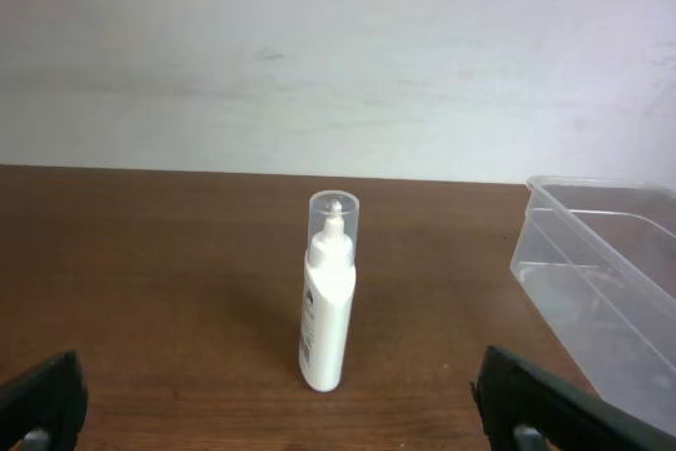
> Turned upside down by a half turn, would the image show the container at [597, 267] in its left half?
A: yes
B: no
A
> One statement says the container at [597, 267] is right of the image centre; another says it is left. Which should be rejected, the first or the second?
A: the second
B: the first
A
